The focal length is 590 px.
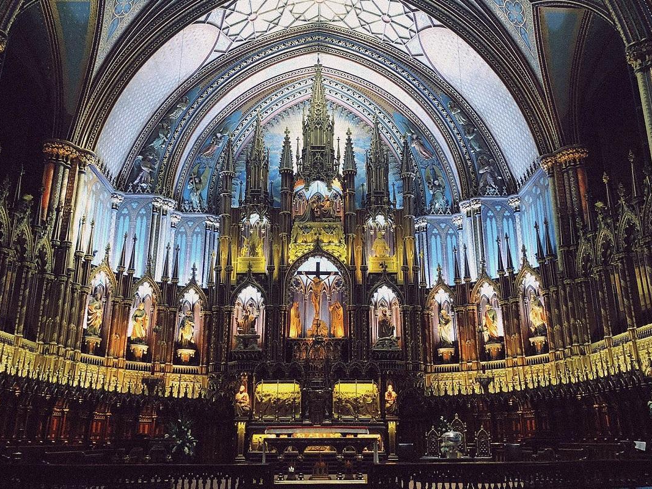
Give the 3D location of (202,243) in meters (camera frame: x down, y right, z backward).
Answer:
(-0.04, -5.95, -28.36)

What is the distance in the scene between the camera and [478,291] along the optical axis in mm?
24359

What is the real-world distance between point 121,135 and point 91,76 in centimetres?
353

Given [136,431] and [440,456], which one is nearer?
[440,456]

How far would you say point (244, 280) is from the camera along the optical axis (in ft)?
81.9

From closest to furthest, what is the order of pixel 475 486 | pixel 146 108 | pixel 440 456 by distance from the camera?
pixel 475 486
pixel 440 456
pixel 146 108

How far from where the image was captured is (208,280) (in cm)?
2743

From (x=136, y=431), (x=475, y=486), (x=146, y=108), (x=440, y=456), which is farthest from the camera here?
(x=146, y=108)

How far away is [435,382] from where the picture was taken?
79.1ft

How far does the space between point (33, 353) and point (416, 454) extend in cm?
1418

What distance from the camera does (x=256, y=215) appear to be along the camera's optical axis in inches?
1037

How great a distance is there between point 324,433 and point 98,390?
811 cm

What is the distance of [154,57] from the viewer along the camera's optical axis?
25.1 metres

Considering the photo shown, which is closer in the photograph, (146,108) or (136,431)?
(136,431)

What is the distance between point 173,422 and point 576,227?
16740 mm

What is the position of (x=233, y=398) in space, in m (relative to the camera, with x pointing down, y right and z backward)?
(6.06, -3.63, -23.17)

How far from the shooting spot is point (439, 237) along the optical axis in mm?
28653

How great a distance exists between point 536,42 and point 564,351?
11.5 m

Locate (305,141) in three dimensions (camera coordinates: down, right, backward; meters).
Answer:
(-4.86, -0.98, -27.69)

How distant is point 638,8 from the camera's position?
16058mm

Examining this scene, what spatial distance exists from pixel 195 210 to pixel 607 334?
62.1ft

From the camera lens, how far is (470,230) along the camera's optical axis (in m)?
26.9

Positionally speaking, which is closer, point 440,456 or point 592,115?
point 440,456
